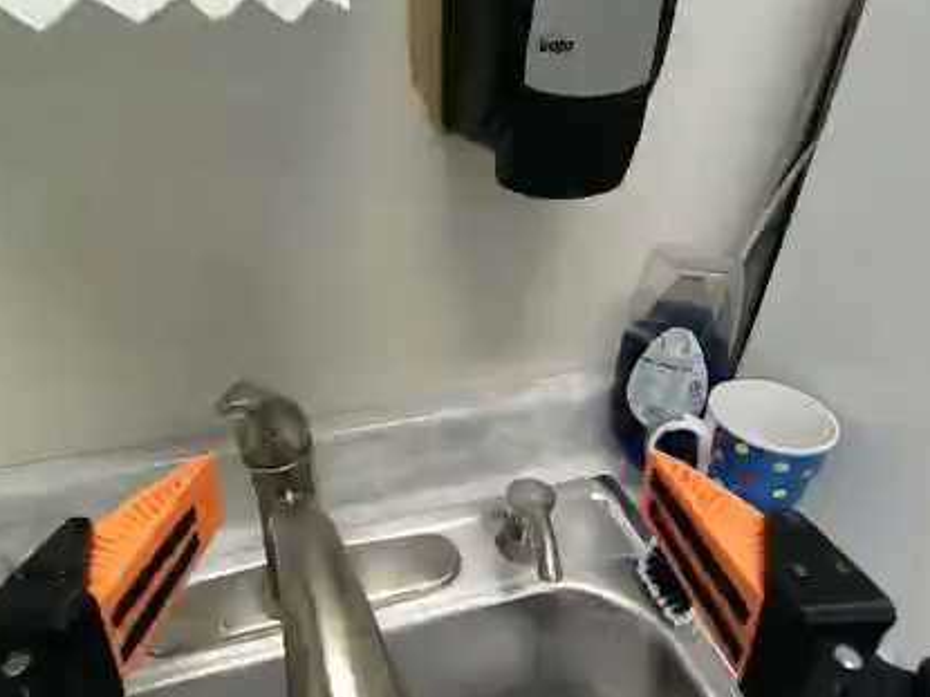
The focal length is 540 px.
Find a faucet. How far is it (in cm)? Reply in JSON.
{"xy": [536, 534], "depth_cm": 42.2}
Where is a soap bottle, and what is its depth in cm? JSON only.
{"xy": [677, 344], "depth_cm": 44.4}
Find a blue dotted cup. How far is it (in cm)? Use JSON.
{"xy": [767, 433], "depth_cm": 40.5}
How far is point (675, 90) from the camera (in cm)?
40.6
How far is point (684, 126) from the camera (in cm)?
42.3
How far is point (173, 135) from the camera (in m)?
0.34
